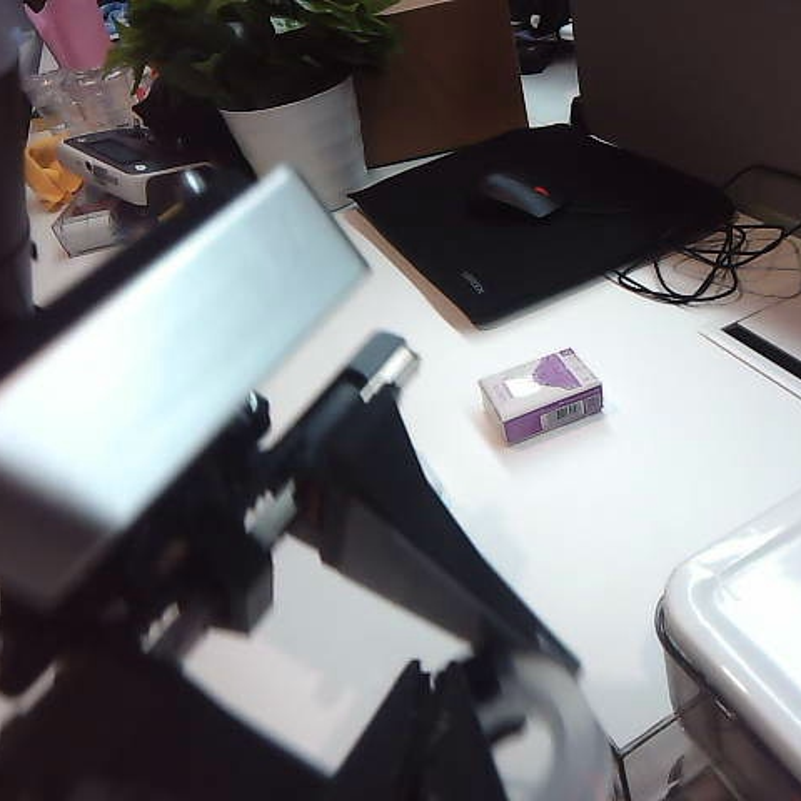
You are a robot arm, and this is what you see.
the box at <548, 392> horizontal side vs hand - right
tool tip to the box at <548, 392> along axis - 0.38 m
